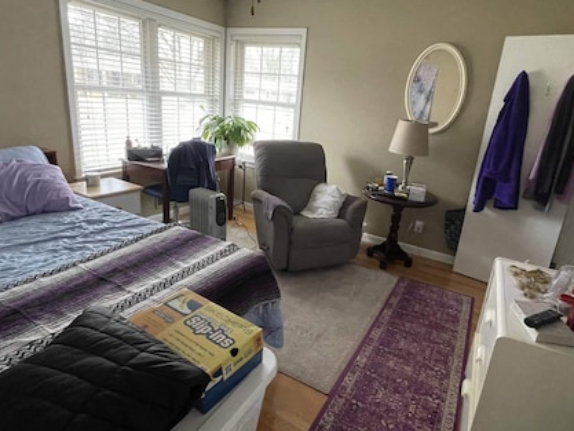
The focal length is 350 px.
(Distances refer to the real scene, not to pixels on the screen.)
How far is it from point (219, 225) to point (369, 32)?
2.27 m

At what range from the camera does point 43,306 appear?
1.29m

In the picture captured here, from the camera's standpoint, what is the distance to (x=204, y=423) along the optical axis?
2.21 ft

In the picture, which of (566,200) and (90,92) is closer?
(566,200)

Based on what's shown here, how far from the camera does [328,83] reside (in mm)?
3576

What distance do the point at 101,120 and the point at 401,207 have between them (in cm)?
274

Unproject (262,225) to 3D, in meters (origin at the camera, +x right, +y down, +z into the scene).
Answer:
(-0.19, 0.08, 2.92)

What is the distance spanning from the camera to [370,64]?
3292mm

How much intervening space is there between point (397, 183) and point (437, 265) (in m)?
0.88

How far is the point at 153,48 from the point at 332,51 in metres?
1.72

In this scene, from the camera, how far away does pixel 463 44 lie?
2849 mm

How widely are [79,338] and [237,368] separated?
1.00ft

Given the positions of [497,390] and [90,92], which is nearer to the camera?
[497,390]

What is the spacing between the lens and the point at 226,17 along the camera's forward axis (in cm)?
402

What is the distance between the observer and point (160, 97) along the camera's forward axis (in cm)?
363

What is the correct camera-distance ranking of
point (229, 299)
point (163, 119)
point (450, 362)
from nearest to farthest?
1. point (229, 299)
2. point (450, 362)
3. point (163, 119)

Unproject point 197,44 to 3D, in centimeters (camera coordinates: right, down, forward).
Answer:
(-95, -186, 387)

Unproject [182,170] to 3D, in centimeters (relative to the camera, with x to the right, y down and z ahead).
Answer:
(-92, -41, 320)

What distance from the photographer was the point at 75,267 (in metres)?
1.56

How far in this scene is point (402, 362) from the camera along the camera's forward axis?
1.96 metres

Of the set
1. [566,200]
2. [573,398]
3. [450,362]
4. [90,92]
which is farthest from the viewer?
[90,92]

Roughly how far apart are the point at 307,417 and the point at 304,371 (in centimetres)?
29

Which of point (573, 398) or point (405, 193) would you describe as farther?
point (405, 193)
